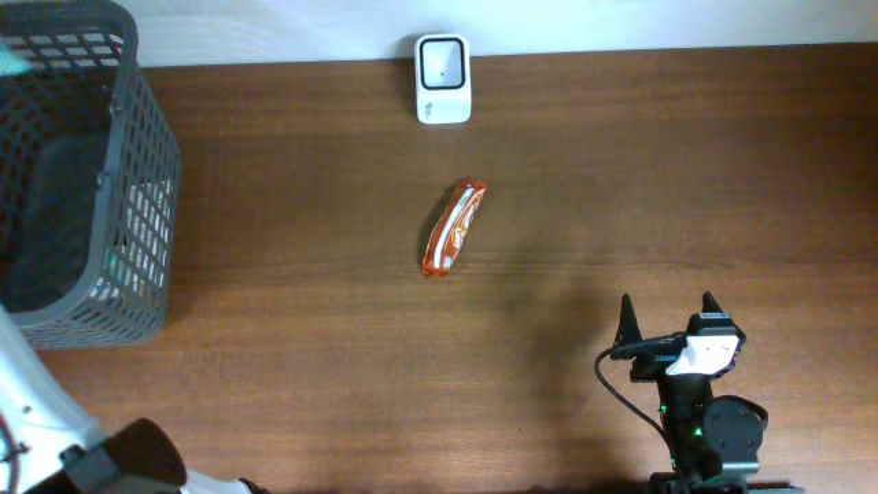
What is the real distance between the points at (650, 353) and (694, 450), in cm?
11.2
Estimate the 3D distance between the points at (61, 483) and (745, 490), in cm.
62.7
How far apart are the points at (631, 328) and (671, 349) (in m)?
0.048
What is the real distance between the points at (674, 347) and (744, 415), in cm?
11.6
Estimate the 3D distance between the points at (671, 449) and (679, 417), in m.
0.036
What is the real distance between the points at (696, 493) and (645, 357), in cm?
14.6
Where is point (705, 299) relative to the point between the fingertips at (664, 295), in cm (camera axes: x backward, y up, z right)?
0.9, -0.4, 4.7
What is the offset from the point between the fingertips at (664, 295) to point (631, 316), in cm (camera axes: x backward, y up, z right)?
3.6, -2.1, -5.2
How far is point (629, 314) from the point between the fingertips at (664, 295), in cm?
6.8
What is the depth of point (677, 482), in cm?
65.1
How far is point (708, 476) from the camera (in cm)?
61.8
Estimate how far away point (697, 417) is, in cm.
61.8
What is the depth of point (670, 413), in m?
0.698
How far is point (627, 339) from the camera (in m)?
0.710
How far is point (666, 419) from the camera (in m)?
0.699
